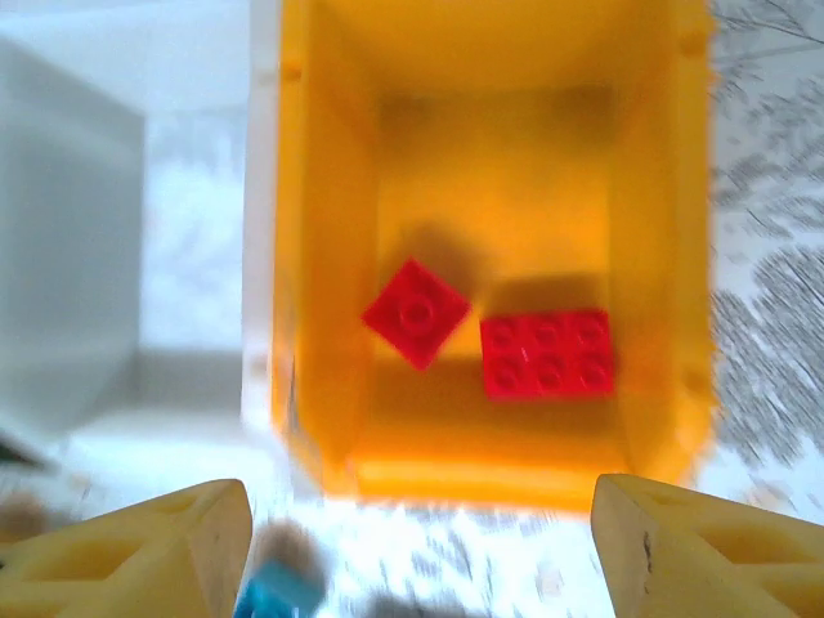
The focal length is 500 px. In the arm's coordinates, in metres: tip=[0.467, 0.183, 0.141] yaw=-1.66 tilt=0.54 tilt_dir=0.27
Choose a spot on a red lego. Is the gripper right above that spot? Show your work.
Red lego: at (416, 312)
Where the gripper would land: (477, 409)
Error right in the picture: about -0.021 m
Error up in the picture: about 0.040 m
Picture right, in the arm's axes = (cos(yaw), sin(yaw)) = (cos(-1.66), sin(-1.66)) = (-0.089, -0.996)
Picture up, in the arm's axes = (-sin(yaw), cos(yaw)) = (0.996, -0.089)
Move = error right * picture right + error up * picture up = -0.021 * (-0.089, -0.996) + 0.040 * (0.996, -0.089) = (0.042, 0.017) m
Target = tip + move = (0.467, 0.183) + (0.042, 0.017) = (0.509, 0.200) m
Length of the move = sqrt(0.042^2 + 0.017^2) = 0.045 m
Lined up (within 0.02 m)? 0.045 >= 0.02, so no
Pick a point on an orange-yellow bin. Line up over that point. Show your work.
Orange-yellow bin: at (513, 144)
Where the gripper would land: (477, 409)
Error right in the picture: about 0.018 m
Error up in the picture: about 0.111 m
Picture right, in the arm's axes = (cos(yaw), sin(yaw)) = (cos(-1.66), sin(-1.66)) = (-0.089, -0.996)
Picture up, in the arm's axes = (-sin(yaw), cos(yaw)) = (0.996, -0.089)
Move = error right * picture right + error up * picture up = 0.018 * (-0.089, -0.996) + 0.111 * (0.996, -0.089) = (0.109, -0.028) m
Target = tip + move = (0.467, 0.183) + (0.109, -0.028) = (0.576, 0.155) m
Length of the move = sqrt(0.109^2 + (-0.028)^2) = 0.113 m
Lined up before moving (within 0.02 m)? 0.113 >= 0.02, so no
